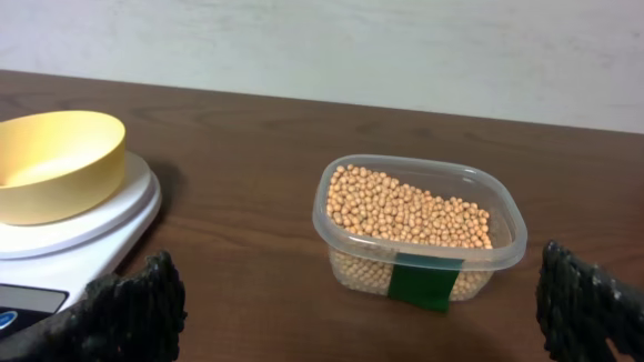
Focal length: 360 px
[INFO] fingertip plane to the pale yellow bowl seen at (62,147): 23.0 cm
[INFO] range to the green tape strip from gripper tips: 19.1 cm
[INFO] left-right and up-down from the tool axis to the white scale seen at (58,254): left by 22.2 cm, then down by 10.5 cm
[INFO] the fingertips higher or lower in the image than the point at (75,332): higher
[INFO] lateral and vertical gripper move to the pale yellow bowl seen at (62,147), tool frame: left by 26.8 cm, then down by 5.4 cm
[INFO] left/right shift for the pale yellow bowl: left by 26.8 cm
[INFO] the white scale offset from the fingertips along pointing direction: 14.1 cm
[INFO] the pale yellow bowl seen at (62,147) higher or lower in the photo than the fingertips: higher
